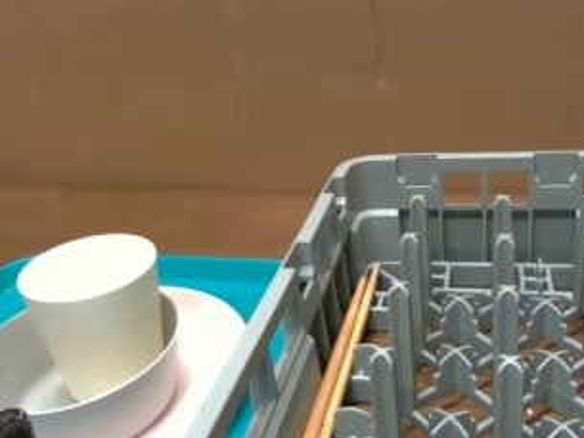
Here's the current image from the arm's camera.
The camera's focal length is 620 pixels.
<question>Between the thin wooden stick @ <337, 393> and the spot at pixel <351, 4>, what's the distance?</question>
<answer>0.372m or so.</answer>
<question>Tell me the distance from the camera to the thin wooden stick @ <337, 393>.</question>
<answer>Around 0.343m.</answer>
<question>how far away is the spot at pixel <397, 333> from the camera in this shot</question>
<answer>0.322m.</answer>
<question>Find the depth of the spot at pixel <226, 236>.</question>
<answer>That's 0.599m.</answer>
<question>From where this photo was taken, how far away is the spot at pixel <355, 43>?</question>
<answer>Its depth is about 0.583m.</answer>
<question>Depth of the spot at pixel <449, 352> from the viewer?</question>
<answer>Maybe 0.354m.</answer>
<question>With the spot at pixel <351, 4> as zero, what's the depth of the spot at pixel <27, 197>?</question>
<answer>The spot at pixel <27, 197> is farther by 0.196m.</answer>
